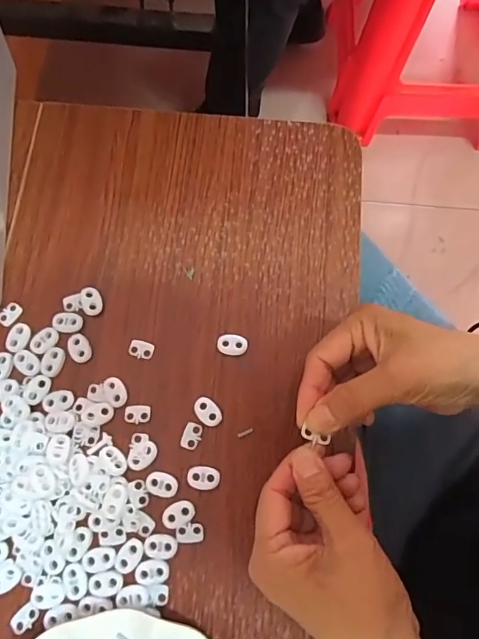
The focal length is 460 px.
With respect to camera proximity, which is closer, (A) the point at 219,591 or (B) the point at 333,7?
(A) the point at 219,591

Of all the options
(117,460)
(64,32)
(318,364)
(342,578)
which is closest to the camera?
(342,578)

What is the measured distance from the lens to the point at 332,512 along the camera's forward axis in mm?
255

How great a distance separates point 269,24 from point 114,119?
0.446 meters

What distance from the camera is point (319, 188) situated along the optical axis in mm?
402

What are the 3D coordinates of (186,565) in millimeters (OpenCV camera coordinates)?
(-36, 168, 321)

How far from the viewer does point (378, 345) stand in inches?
11.20

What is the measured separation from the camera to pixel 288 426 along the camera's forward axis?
0.345 meters

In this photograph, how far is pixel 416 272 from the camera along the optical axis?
3.004 feet

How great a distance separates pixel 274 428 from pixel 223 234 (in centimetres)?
16.2

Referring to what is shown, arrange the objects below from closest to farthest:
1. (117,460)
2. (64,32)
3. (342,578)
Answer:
1. (342,578)
2. (117,460)
3. (64,32)

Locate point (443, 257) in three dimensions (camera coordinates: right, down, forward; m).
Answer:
(0.413, -0.125, 0.931)

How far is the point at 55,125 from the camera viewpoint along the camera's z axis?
41.0 cm

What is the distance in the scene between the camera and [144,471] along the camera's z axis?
33.5cm

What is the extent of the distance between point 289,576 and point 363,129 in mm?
911

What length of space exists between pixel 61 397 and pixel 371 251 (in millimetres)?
290

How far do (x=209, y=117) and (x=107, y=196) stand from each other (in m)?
0.116

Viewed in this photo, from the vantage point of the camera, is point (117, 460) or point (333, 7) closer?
point (117, 460)

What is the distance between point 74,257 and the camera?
38.2 cm

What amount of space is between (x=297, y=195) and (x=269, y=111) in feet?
2.436

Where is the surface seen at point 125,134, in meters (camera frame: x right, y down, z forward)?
(-0.100, -0.163, 0.408)

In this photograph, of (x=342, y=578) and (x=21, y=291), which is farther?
(x=21, y=291)

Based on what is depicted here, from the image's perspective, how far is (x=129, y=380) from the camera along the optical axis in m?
0.354
